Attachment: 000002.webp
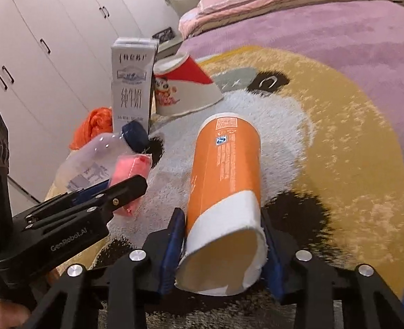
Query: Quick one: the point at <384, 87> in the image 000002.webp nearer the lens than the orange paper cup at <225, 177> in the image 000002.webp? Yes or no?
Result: no
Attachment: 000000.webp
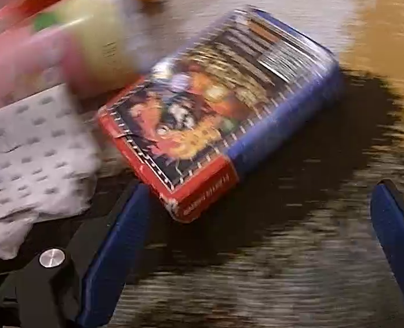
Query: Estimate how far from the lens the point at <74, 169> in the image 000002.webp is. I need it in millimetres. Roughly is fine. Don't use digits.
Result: two hundred sixty millimetres
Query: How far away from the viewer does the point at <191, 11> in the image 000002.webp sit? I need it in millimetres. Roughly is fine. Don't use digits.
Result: one thousand four hundred eighteen millimetres
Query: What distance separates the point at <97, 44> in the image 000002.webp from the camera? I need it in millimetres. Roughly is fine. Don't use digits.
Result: one thousand four hundred fourteen millimetres
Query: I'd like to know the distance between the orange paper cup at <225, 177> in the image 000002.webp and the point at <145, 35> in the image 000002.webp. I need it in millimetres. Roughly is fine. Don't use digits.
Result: two thousand five hundred eighty-two millimetres
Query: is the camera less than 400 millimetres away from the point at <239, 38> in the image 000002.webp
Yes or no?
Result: no
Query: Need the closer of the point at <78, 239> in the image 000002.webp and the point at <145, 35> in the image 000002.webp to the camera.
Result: the point at <78, 239> in the image 000002.webp
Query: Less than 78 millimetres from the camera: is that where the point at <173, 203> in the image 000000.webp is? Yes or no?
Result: no
